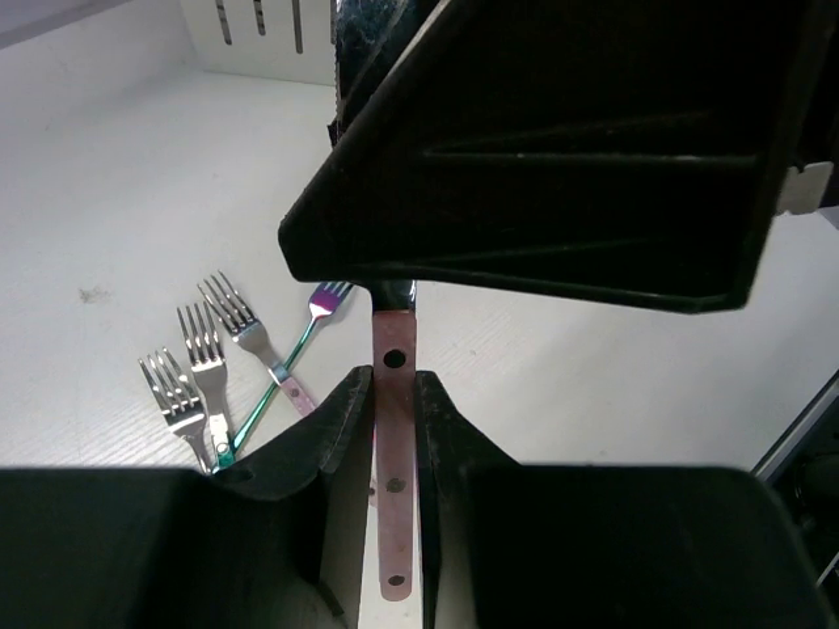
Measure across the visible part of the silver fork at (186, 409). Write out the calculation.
Real span ≈ 2.7 cm
Opposite edges: (165, 420), (200, 403)
Span in pixels = √((200 − 165)² + (420 − 403)²) = 39 px
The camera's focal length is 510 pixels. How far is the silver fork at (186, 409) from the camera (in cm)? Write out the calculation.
Distance from the camera = focal length × real span ÷ span in pixels = 510 × 2.7 ÷ 39 = 35.3 cm
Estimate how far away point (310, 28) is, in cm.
43.2
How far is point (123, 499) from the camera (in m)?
0.03
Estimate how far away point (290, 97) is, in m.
0.48
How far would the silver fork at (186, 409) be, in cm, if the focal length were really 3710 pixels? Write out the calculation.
Distance from the camera = focal length × real span ÷ span in pixels = 3710 × 2.7 ÷ 39 = 256.8 cm
